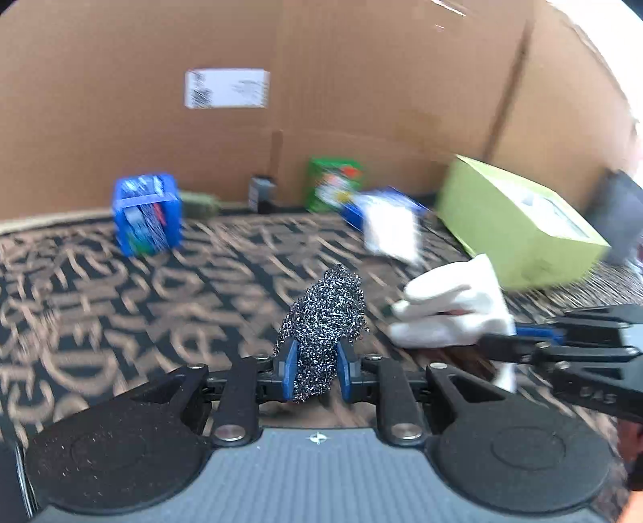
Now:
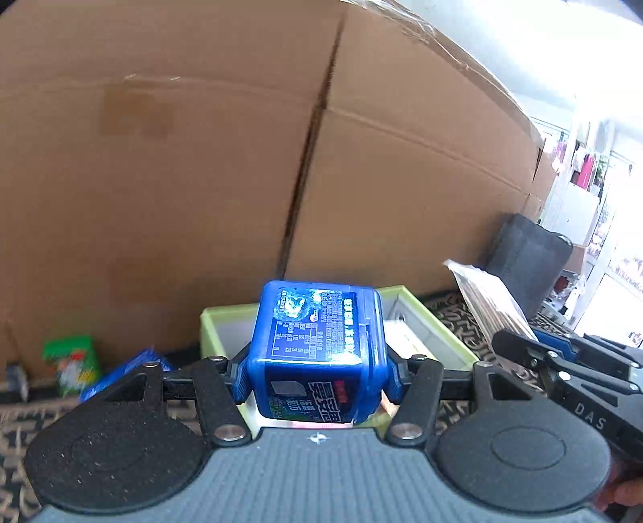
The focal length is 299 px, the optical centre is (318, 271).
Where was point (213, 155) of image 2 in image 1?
[475, 58]
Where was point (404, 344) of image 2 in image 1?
[562, 226]
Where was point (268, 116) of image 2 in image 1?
[502, 46]
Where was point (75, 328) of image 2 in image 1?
[347, 149]
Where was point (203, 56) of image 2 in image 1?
out of view
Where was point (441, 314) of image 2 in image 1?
hidden
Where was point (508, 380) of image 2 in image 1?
on the gripper
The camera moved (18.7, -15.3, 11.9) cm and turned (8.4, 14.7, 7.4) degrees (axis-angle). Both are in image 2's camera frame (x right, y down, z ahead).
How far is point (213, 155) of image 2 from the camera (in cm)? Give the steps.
In image 1: (475, 58)
Lens distortion: too large to triangulate
Estimated depth ≈ 24.5 cm
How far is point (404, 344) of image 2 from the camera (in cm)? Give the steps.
In image 1: (562, 226)
Lens distortion: too large to triangulate
Estimated depth ≈ 36.3 cm
